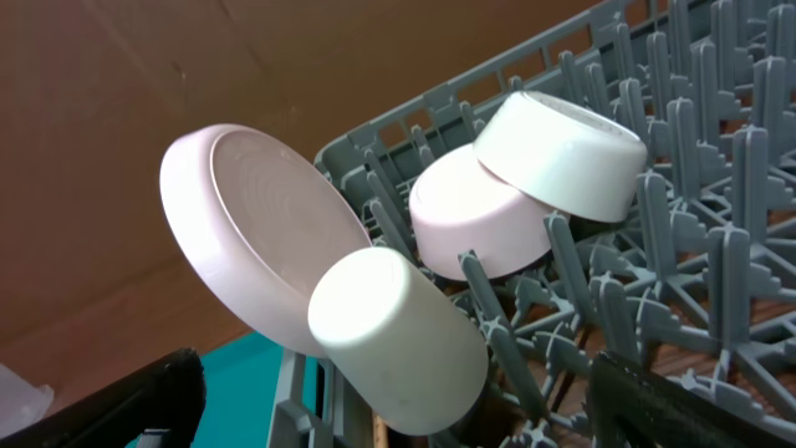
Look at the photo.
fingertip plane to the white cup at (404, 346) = 69 mm
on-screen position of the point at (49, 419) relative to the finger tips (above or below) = below
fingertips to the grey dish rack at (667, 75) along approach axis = 293 mm
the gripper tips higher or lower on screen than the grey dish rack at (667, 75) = lower
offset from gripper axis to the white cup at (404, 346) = 4 mm right and 54 mm down
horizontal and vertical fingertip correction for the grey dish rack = 231 mm right and 44 mm up
